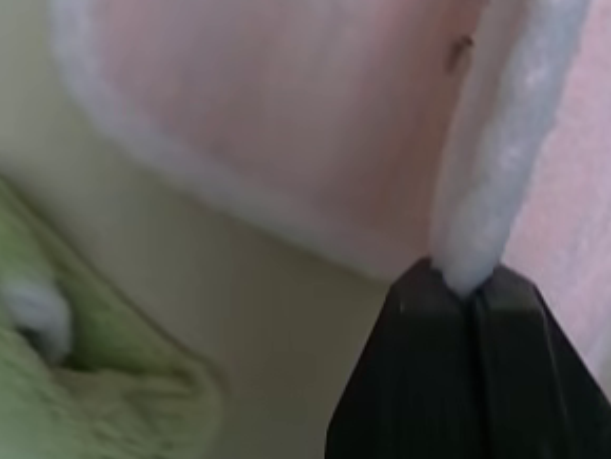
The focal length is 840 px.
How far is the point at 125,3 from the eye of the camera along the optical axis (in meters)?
0.194

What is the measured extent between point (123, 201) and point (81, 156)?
0.048 feet

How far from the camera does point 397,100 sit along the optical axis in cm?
18.6

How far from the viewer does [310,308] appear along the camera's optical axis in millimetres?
195

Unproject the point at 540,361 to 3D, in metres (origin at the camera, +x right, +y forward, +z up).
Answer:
(0.025, 0.088, -0.014)

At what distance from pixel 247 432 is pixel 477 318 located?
114mm

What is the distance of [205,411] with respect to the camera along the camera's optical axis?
20.0cm

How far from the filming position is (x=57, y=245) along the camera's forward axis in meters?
0.203

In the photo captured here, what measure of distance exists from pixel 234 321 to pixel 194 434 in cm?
2.8

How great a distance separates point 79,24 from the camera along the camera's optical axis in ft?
0.645

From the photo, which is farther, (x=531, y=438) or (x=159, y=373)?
(x=159, y=373)

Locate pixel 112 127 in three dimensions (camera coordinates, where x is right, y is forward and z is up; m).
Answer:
(-0.045, 0.198, 0.024)

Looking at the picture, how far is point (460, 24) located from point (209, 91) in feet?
0.194

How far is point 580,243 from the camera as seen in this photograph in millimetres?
165

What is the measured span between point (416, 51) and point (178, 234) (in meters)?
0.069

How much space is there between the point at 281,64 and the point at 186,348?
2.75 inches

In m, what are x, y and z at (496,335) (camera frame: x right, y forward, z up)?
(0.021, 0.093, -0.012)

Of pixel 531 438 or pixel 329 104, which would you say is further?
pixel 329 104

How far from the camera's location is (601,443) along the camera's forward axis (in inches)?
3.07

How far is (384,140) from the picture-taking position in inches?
7.39
